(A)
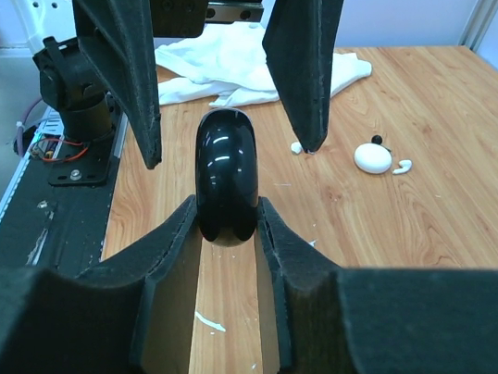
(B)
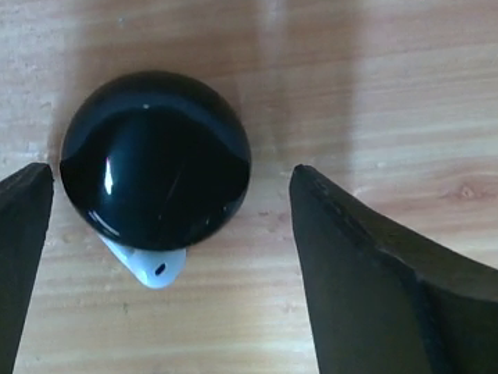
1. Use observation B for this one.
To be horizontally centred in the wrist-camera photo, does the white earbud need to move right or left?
right
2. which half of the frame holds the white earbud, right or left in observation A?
right
